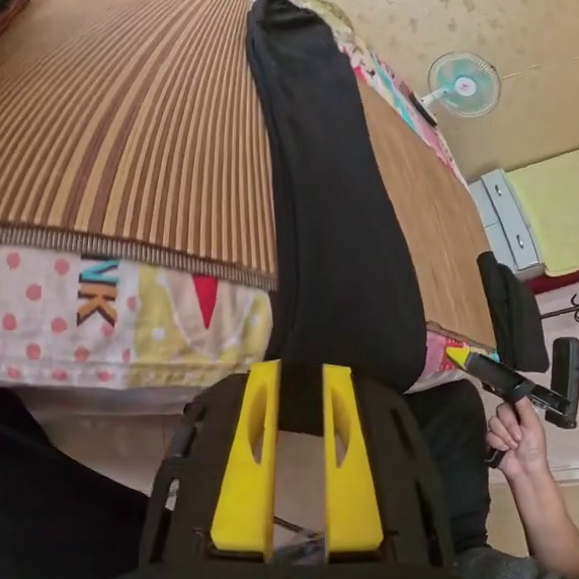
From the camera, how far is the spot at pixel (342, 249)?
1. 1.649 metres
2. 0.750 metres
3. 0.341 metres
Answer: 3
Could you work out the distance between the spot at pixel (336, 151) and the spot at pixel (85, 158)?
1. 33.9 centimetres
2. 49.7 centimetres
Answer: 1
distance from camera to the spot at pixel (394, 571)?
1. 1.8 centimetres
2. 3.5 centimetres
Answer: 2
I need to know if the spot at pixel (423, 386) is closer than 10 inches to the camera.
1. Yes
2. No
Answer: 2
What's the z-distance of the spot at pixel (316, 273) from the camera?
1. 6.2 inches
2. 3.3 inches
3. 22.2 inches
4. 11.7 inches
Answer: 4
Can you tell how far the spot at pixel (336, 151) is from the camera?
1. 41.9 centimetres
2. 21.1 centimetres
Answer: 1
